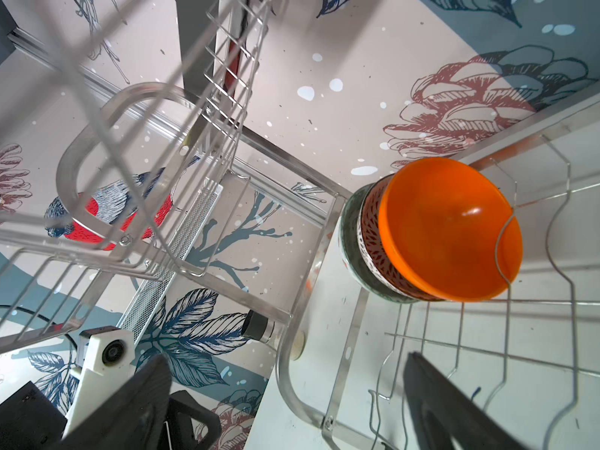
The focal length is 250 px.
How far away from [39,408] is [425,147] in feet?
1.969

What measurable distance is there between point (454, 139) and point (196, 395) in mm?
759

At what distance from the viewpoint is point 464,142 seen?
407 mm

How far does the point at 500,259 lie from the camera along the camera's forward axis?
21.0 centimetres

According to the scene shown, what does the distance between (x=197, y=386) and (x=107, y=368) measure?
48.9cm

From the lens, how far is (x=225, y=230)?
725 mm

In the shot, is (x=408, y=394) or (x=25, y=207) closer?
(x=408, y=394)

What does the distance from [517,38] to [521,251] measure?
23.2 centimetres

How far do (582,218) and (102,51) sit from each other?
2.820 feet

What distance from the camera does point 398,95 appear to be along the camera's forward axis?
392 millimetres

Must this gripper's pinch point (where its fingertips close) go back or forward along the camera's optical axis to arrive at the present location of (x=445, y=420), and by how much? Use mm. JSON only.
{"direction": "back", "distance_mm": 21}

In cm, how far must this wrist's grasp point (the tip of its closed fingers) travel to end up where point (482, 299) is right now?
16.6

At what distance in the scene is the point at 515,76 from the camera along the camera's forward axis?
31.2 centimetres

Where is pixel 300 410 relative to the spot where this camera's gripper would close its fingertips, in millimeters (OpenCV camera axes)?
(6, 120, 154)

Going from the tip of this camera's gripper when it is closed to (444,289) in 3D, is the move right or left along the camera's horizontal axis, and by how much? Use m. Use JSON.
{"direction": "right", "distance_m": 0.111}

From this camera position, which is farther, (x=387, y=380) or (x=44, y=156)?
(x=44, y=156)

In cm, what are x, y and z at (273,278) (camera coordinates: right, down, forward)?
(-8.0, 14.9, 74.9)

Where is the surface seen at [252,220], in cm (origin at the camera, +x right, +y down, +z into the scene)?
(-14.7, -1.4, 75.8)

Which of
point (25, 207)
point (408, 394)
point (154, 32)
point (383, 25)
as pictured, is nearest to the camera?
point (408, 394)

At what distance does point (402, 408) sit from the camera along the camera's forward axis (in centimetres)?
28.2

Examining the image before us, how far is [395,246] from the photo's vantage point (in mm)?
194

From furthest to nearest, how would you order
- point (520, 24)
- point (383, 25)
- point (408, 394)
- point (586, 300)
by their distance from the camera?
point (383, 25), point (520, 24), point (586, 300), point (408, 394)

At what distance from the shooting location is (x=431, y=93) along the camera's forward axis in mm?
370

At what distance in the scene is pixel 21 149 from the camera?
0.581 meters

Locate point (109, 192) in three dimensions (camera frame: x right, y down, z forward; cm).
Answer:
(-50.3, -8.0, 63.5)

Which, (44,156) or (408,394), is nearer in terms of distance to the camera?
(408,394)

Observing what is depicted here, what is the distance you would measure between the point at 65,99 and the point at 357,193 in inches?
32.40
